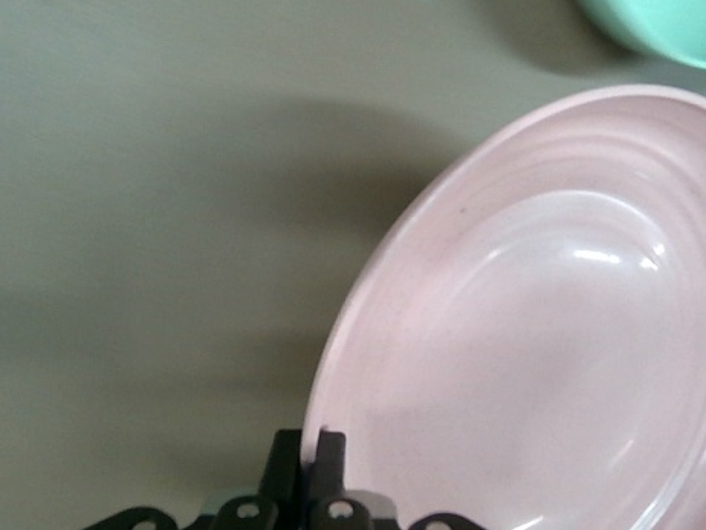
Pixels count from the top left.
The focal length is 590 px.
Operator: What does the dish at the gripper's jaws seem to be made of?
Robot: It looks like smooth, glossy plastic or glazed ceramic.
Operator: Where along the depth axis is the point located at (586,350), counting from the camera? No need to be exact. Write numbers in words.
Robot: twenty-one centimetres
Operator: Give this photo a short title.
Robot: Gripper holding a pink plate
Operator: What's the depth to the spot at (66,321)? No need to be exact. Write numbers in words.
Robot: twenty-seven centimetres
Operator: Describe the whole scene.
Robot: A black gripper at the bottom of the view has its jaws on either side of the rim of a glossy, pale pink plate. The plate is above a plain greyish surface with soft shadows on it. Part of a mint-green, rounded object shows in the top right corner.
